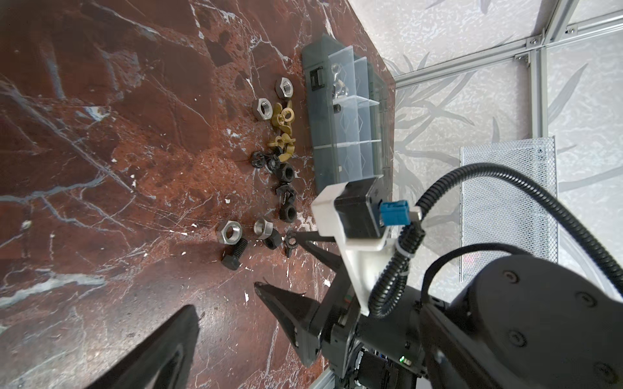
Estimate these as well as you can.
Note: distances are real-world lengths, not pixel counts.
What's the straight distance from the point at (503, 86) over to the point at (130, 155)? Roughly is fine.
Measured in 3D, the distance from the point at (503, 86) to the point at (130, 155) is 0.88 m.
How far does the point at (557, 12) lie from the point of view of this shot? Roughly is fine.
Seen from the camera, the point at (557, 12) lies at a depth of 0.49 m.
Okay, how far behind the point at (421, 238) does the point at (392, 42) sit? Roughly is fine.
Relative to the point at (421, 238), the point at (392, 42) is further back by 0.50 m.
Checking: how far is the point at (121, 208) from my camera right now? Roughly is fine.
Looking through the camera, the point at (121, 208) is about 0.17 m away.
